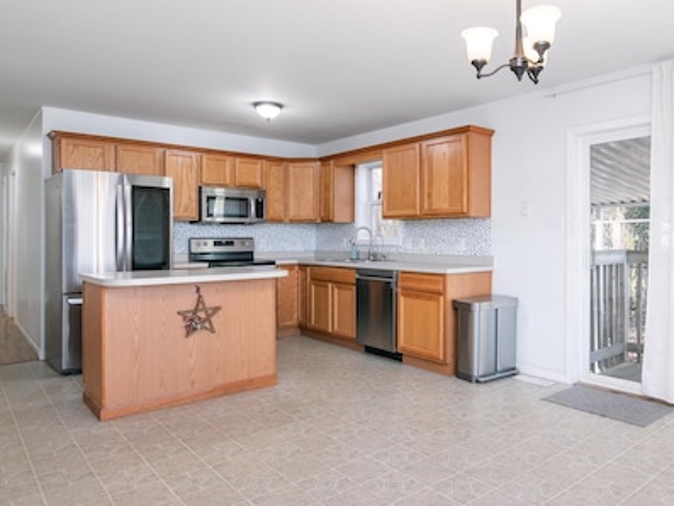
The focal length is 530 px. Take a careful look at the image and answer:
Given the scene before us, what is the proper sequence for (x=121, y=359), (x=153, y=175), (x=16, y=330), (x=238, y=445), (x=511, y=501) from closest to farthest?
(x=511, y=501) → (x=238, y=445) → (x=121, y=359) → (x=153, y=175) → (x=16, y=330)

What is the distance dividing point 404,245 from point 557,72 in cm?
270

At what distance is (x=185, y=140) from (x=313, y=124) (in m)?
1.49

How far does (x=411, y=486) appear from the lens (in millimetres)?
2580

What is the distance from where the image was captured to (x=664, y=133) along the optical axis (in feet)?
11.4

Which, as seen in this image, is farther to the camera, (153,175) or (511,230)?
(153,175)

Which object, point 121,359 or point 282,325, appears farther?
point 282,325

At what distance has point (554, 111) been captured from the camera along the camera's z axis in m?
4.28

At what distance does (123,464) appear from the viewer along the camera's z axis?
9.85 feet

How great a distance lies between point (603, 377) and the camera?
13.5ft

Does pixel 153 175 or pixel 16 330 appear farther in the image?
pixel 16 330

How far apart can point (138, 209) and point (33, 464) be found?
8.90 ft

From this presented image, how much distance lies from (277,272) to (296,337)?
2433 millimetres

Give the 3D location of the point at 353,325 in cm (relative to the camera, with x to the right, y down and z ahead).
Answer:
(20, 74, 563)

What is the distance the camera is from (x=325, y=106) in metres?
5.14

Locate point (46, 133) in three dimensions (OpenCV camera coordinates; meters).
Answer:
(-2.77, -1.18, 5.52)

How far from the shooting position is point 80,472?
2920 mm

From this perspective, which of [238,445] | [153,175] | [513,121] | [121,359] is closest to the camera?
[238,445]

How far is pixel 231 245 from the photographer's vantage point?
6614mm

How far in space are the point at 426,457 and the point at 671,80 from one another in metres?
3.01

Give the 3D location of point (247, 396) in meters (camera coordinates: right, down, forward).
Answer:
(-0.64, 1.05, 4.11)

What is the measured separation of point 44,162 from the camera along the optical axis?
556cm

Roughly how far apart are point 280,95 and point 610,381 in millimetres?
3679
